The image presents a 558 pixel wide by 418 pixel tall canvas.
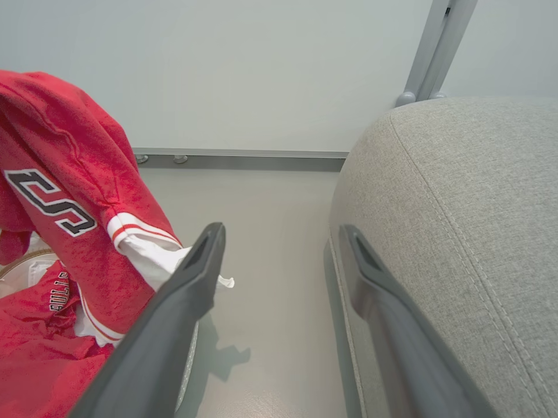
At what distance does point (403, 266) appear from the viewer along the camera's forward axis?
0.252 metres

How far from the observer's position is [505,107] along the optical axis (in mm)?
322

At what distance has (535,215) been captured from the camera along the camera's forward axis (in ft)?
0.691

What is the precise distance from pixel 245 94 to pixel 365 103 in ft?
0.870

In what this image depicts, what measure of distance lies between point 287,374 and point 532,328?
35.8 centimetres

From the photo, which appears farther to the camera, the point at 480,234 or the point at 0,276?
the point at 0,276

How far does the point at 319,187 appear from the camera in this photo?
29.23 inches

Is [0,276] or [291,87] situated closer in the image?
[0,276]

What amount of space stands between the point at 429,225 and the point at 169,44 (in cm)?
56.5

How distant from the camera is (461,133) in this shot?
291 mm

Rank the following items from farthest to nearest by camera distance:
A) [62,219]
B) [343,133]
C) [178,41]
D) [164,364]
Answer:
1. [343,133]
2. [178,41]
3. [62,219]
4. [164,364]

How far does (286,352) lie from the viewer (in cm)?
46.5

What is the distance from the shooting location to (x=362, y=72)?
58.5cm

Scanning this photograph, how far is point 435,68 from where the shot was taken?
0.581 meters

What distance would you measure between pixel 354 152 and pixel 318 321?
29.8cm

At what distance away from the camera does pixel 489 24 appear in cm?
51.9

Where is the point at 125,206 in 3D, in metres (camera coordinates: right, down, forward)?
(-0.120, -0.002, 0.217)

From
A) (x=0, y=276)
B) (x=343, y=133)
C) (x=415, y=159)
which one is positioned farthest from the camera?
(x=343, y=133)

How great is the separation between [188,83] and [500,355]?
647 mm

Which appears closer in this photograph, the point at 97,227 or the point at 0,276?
the point at 97,227

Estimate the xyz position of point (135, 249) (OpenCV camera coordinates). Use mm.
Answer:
(-111, 31, 215)

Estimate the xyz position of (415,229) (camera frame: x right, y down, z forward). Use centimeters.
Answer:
(12.1, 1.8, 25.5)

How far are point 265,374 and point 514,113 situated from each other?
47.7 cm
